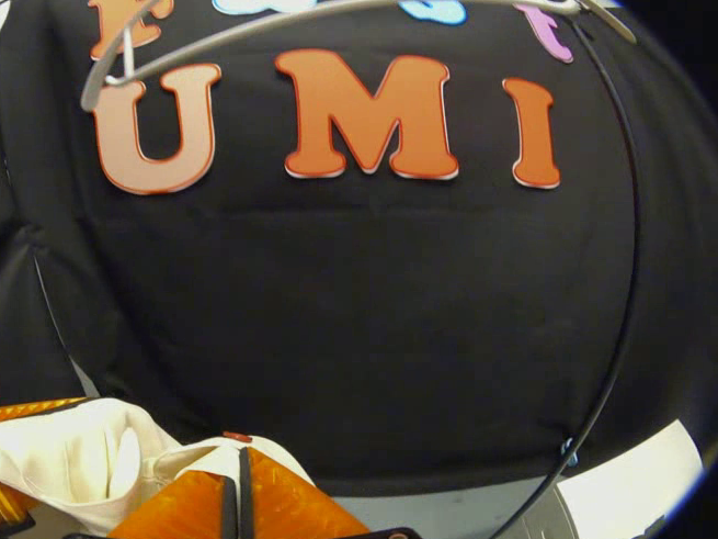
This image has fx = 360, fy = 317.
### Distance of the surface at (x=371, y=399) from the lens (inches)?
That's 35.6 inches.

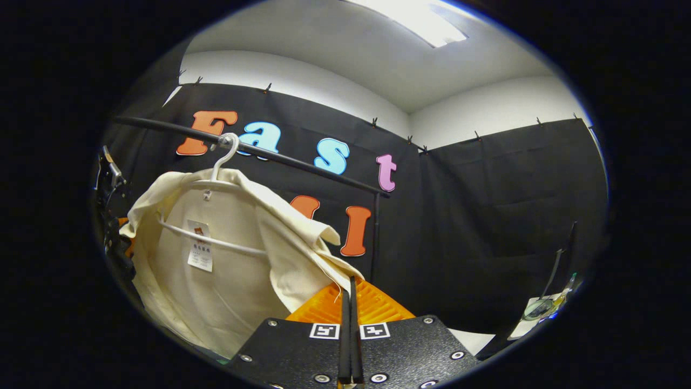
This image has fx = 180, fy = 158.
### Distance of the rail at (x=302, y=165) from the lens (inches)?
That's 14.1 inches.

